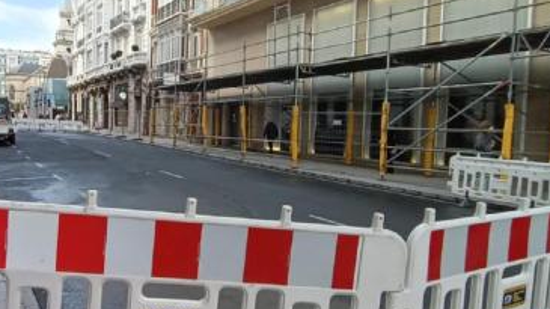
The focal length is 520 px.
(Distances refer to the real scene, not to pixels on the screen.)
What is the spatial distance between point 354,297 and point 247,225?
26.7 inches

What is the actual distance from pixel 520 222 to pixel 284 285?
1.69m

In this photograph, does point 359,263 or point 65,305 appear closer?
point 359,263

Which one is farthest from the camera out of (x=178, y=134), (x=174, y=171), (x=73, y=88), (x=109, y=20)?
(x=73, y=88)

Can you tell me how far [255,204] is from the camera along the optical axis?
33.0ft

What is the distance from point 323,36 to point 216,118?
9.75 meters

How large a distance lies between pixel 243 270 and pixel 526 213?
6.32 feet

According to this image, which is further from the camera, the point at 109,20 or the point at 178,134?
the point at 109,20

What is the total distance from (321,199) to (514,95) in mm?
6359

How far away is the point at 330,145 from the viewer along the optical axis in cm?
2061

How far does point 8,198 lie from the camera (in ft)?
31.1

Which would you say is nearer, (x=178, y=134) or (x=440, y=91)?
(x=440, y=91)

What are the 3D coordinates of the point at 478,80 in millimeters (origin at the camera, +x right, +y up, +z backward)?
(5391, 1983, -15154)

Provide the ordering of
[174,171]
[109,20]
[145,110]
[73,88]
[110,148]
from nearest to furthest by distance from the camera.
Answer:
[174,171] → [110,148] → [145,110] → [109,20] → [73,88]

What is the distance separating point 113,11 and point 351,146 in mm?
37746

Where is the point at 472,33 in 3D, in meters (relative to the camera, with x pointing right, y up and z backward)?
(5.36, 3.33, -15.53)

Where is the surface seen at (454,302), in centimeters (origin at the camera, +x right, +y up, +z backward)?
(97, -82, -305)

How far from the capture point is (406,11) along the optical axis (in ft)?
52.5

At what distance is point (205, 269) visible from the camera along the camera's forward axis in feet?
8.23

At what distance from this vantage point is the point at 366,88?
18.6m

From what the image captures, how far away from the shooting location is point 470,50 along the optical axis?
45.1 ft

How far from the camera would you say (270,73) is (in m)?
20.2

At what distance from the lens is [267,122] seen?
2360 cm
